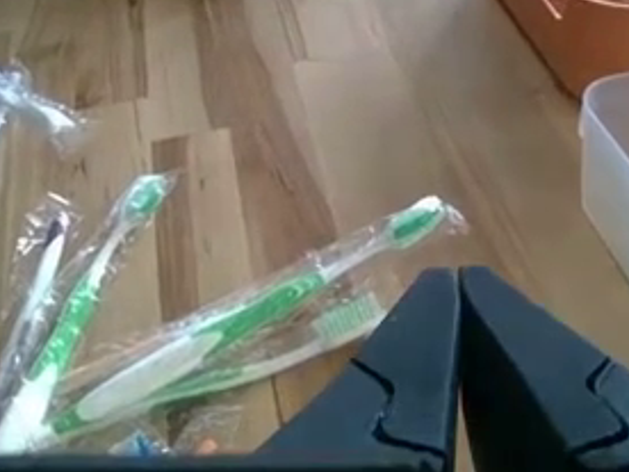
- nearest to cam (pixel (393,249)|pixel (178,395)): Pixel (178,395)
- nearest pick (pixel (345,1), pixel (51,231)): Pixel (51,231)
- pixel (153,144) distance to camera: 417 mm
- range pixel (178,395) to pixel (103,315): 62 mm
- range to pixel (103,315): 346 mm
- camera-to-pixel (580,23) distance: 361 mm
